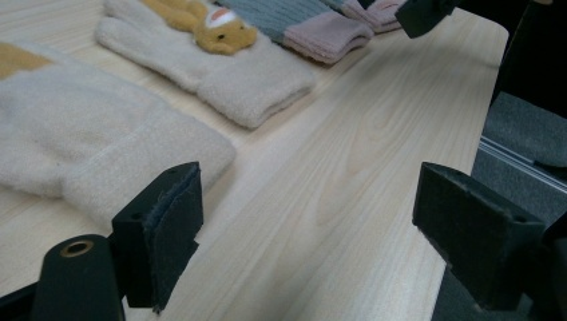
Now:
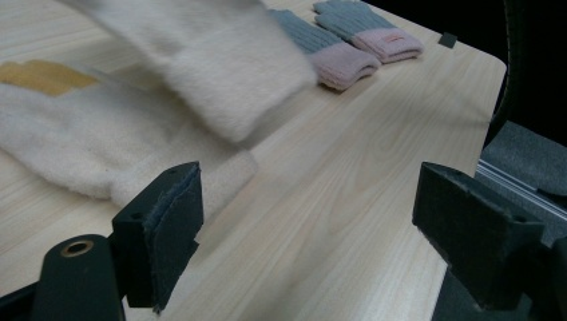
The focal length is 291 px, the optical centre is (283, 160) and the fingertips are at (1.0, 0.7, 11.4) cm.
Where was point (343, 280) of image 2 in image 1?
[333, 276]
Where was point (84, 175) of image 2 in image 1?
[31, 172]
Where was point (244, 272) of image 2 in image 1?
[222, 271]
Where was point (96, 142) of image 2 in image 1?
[44, 132]
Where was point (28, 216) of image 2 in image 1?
out of view
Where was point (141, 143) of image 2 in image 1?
[97, 132]
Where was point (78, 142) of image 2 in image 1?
[22, 133]
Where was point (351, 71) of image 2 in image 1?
[340, 42]
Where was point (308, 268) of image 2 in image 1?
[294, 264]
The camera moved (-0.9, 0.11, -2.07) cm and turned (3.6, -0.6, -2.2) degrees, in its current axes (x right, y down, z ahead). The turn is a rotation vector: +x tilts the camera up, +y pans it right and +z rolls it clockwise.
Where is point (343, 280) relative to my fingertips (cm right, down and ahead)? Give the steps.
Same point in image 1: (333, 276)
Lens distortion: small
Corrected for the turn = (333, 276) rotated by (-3.6, 0.6, 2.2) degrees = (333, 300)
Shift in y = 300 - 280 = 20 px
Pixels from centre = 300 - 160 = 140 px
Depth = (focal length * move down - pixels from centre * move ahead) / shift = (291 * 0.11 - 140 * (-2.07)) / 20 = (32.01 - (-289.8)) / 20 = 321.81 / 20 = 16.1 cm
Right of the camera = (x - centre x) * depth / focal length = (343 - 283) * 16.1 / 291 = 3.3 cm
Down from the camera = (y - centre y) * depth / focal length = (280 - 160) * 16.1 / 291 = 6.6 cm
Offset = (right, down, depth) - fingertips = (3.3, 6.6, 16.1) - (1.0, 0.7, 11.4) = (2.3, 5.9, 4.7) cm
Is that point where the fingertips would close? no
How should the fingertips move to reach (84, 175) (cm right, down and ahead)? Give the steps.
Same point in image 1: (31, 172)
Lens distortion: small
Corrected for the turn = (31, 172) rotated by (-3.6, 0.6, 2.2) degrees = (35, 181)
Shift in x = 35 - 84 = -49 px
Pixels from centre = 35 - 283 = -248 px
Depth = (focal length * move right - pixels from centre * move ahead) / shift = (291 * (-0.9) - (-248) * (-2.07)) / (-49) = (-261.9 - 513.36) / (-49) = -775.26 / (-49) = 15.8 cm
Right of the camera = (x - centre x) * depth / focal length = (84 - 283) * 15.8 / 291 = -10.8 cm
Down from the camera = (y - centre y) * depth / focal length = (175 - 160) * 15.8 / 291 = 0.8 cm
Offset = (right, down, depth) - fingertips = (-10.8, 0.8, 15.8) - (1.0, 0.7, 11.4) = (-11.8, 0.1, 4.4) cm
Is that point where the fingertips would close? no
